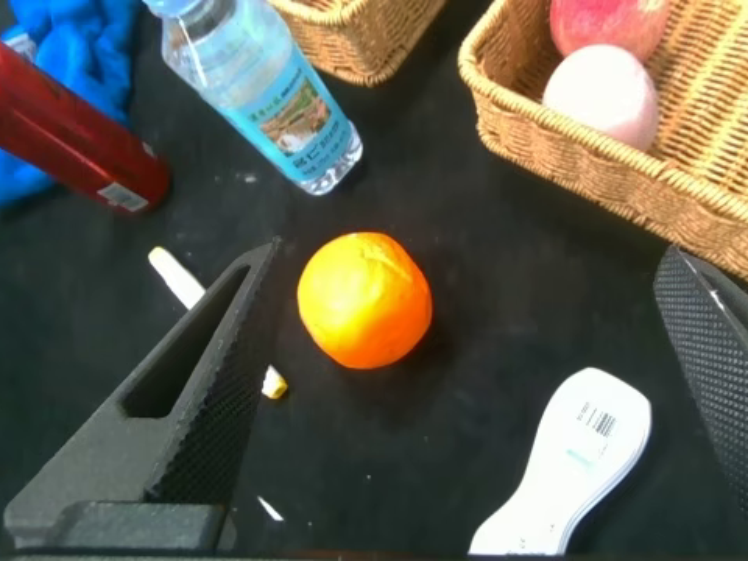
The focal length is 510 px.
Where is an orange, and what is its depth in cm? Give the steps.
Pixel: (363, 299)
Edges: (316, 252), (412, 348)
Size in pixels = √((412 − 316)² + (348 − 252)²) = 136 px
Physical size ≈ 7.4 cm
Depth = focal length × physical size / size in pixels = 510 × 7.4 / 136 = 27.8 cm
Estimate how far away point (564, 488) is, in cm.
23.5
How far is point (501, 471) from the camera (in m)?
0.279
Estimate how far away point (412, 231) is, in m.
0.337
